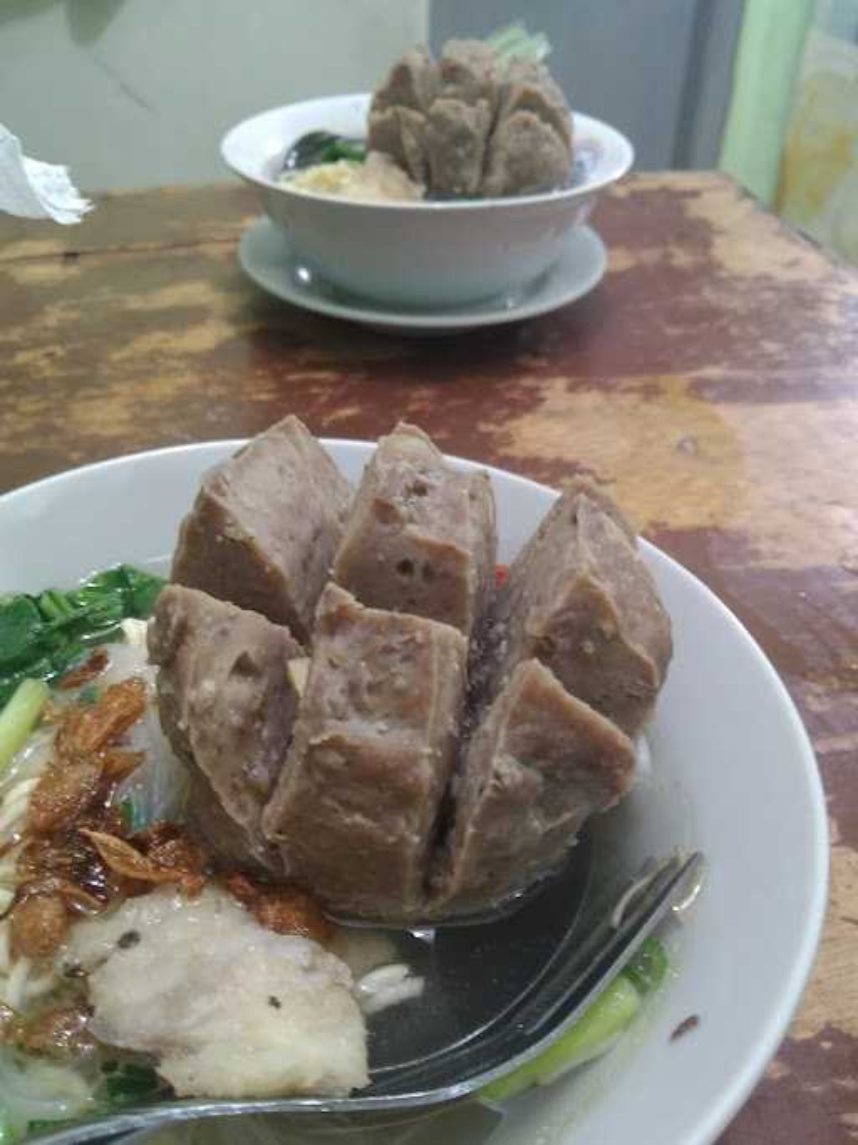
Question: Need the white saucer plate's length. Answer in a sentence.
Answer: The maximum extent of the white saucer plate is roughly 157 millimeters.

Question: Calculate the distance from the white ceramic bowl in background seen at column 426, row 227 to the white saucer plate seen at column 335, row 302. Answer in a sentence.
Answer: The white ceramic bowl in background seen at column 426, row 227 and the white saucer plate seen at column 335, row 302 are 68 millimeters apart.

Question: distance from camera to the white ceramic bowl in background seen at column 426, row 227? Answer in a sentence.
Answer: From where the picture was taken, the white ceramic bowl in background seen at column 426, row 227 is about 691 millimeters away.

